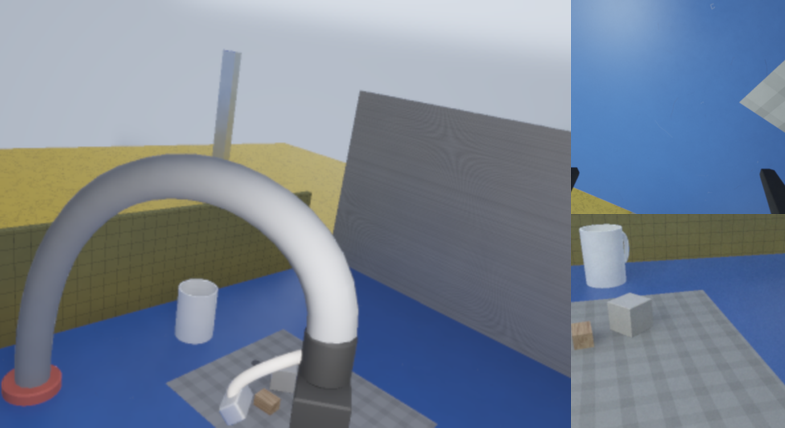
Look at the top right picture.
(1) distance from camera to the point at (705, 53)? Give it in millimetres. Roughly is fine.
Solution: 206 mm
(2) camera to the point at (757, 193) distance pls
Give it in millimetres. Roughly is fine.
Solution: 340 mm
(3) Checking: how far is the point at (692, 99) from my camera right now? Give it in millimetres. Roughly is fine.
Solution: 241 mm
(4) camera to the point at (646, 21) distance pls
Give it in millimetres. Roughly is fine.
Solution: 194 mm
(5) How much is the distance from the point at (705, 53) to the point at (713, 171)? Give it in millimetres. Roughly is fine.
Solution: 189 mm
